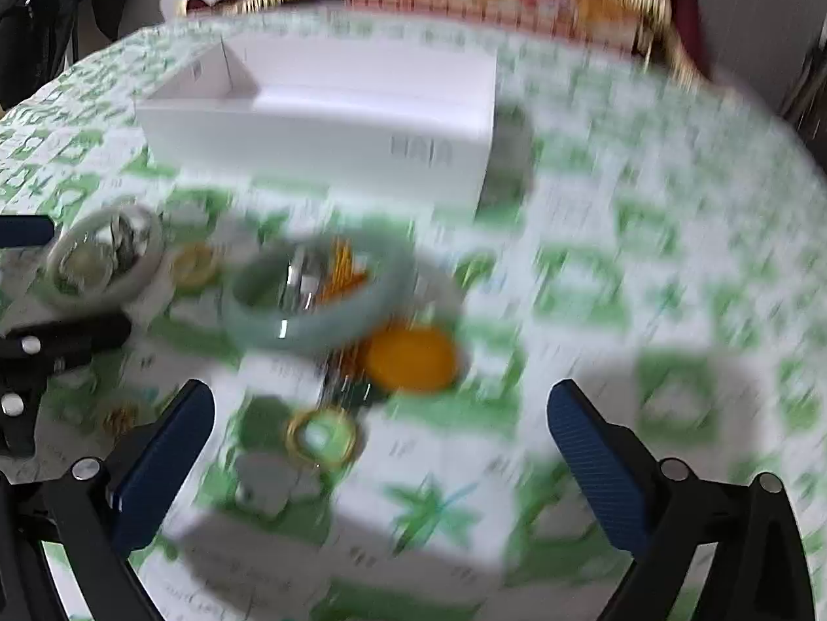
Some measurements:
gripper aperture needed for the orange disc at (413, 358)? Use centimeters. 2.3
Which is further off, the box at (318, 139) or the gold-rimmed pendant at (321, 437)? box
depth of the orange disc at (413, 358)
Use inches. 4.9
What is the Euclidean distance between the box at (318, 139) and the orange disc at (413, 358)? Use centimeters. 10.5
